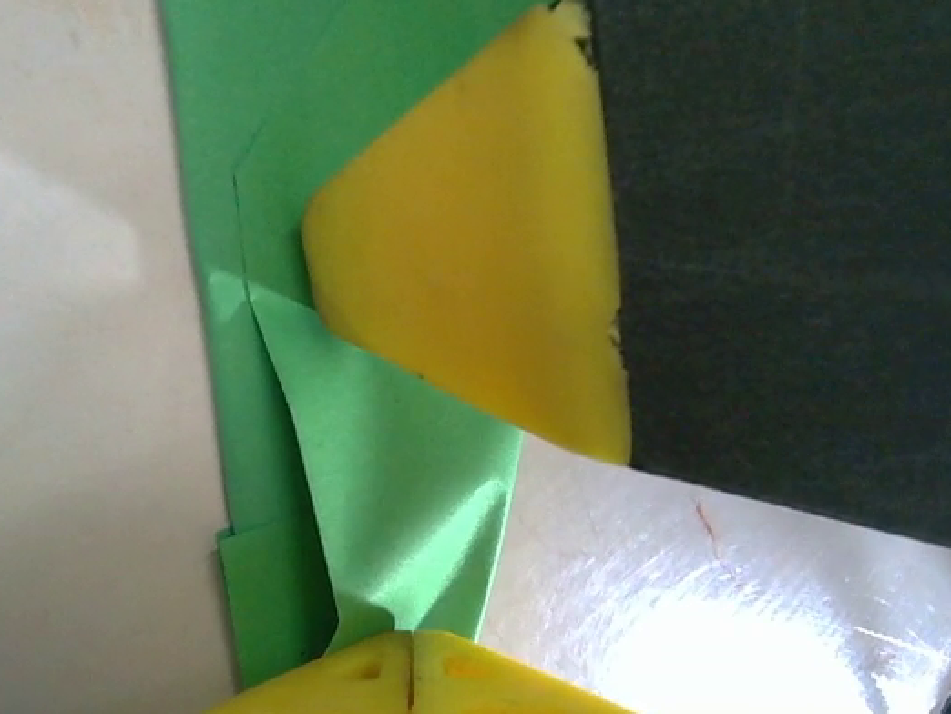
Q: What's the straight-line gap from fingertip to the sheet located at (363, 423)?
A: 33 mm
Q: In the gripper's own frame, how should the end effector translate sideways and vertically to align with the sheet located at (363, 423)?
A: left: 6 mm, up: 32 mm
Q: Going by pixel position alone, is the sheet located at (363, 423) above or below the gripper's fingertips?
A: above
